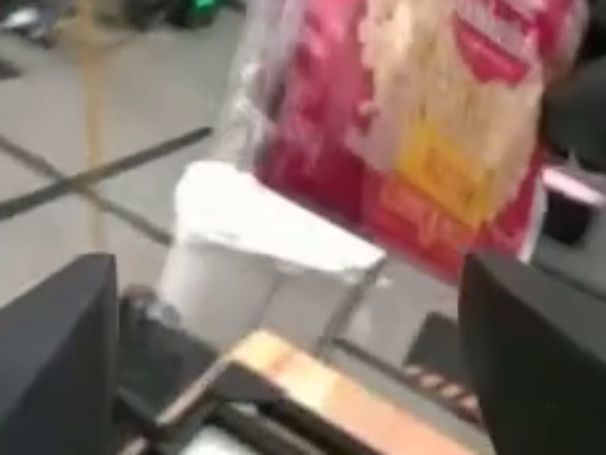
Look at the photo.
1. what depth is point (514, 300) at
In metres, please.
Approx. 0.092m
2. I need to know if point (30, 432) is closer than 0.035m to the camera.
No
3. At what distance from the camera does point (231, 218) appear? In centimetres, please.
Approx. 167.3cm
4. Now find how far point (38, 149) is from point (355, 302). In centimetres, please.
Approx. 168.7cm
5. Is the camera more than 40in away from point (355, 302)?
Yes
